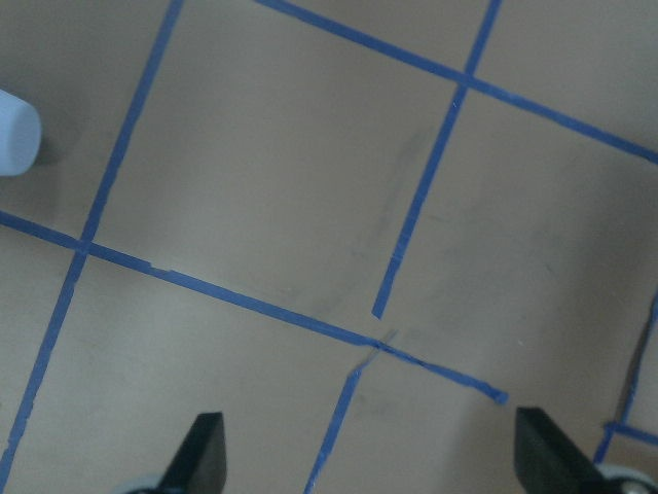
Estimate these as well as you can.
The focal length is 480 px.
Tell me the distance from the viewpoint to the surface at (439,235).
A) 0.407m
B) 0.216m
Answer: A) 0.407m
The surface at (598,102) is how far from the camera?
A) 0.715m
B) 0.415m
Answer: B) 0.415m
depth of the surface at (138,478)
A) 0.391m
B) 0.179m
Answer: A) 0.391m
